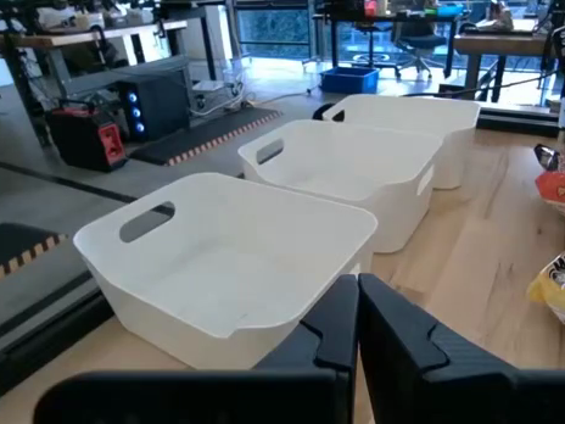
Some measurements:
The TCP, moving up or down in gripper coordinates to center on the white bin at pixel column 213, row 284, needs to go 11.4 cm down.
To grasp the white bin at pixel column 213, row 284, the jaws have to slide left.
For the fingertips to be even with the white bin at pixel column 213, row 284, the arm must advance 21.2 cm.
